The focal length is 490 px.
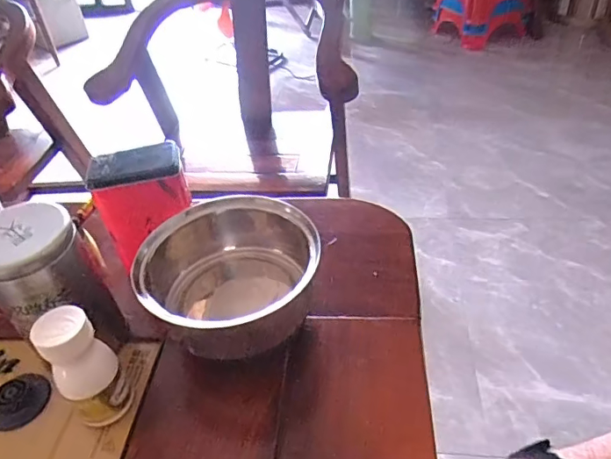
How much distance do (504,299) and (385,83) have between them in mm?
1703

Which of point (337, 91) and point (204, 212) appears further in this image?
point (337, 91)

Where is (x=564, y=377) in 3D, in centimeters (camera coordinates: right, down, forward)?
(63.0, 36.2, 120.1)

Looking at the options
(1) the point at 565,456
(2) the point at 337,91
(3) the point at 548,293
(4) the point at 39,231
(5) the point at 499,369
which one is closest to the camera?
(1) the point at 565,456

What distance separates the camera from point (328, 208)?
0.612 meters

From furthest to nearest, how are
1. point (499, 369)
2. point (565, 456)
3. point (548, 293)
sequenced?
point (548, 293) → point (499, 369) → point (565, 456)

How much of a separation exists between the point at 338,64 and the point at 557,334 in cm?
89.8

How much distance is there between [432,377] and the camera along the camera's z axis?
4.000ft

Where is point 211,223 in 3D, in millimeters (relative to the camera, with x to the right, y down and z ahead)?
(-96, -6, 502)

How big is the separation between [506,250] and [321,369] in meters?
1.228

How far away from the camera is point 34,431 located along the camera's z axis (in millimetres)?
426

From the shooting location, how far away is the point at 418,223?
5.473 feet

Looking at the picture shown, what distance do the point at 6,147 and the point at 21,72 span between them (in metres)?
0.418

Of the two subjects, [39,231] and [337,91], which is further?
[337,91]

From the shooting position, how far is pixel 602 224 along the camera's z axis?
1632mm

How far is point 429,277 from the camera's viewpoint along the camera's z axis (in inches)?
58.46

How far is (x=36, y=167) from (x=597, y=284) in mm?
1736

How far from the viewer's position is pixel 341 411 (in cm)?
45.2

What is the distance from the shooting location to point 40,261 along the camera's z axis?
398 millimetres

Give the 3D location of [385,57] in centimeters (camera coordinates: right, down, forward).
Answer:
(40.9, -87.6, 251.4)

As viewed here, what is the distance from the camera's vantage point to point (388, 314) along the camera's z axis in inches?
19.32

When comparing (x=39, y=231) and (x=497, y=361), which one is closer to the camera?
(x=39, y=231)

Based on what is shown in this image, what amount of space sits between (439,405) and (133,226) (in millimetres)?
909
